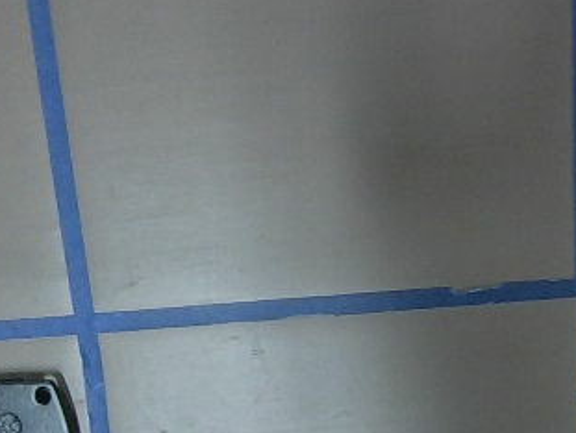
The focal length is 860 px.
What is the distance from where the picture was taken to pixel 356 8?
15.50 inches

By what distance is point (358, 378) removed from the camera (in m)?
0.41

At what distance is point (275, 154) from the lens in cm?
40.3

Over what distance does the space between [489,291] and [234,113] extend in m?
0.15

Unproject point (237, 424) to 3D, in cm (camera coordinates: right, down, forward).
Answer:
(-2.5, 10.3, 41.9)

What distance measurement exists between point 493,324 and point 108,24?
0.742 feet

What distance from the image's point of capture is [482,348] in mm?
408

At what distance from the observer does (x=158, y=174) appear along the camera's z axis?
0.41m

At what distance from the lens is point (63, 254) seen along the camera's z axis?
16.30 inches

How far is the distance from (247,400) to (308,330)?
47 mm

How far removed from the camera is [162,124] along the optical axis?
40.4cm

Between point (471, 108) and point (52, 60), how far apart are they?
0.19 meters

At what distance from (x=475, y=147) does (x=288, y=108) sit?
8.8 cm

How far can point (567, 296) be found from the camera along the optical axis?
0.40 metres

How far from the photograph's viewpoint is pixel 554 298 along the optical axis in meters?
0.40

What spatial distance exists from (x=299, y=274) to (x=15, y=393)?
14.9 cm

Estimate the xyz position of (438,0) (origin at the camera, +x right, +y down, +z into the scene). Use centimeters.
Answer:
(6.7, -9.5, 39.2)

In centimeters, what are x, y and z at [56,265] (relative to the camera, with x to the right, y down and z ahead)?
(-11.1, 2.4, 41.5)
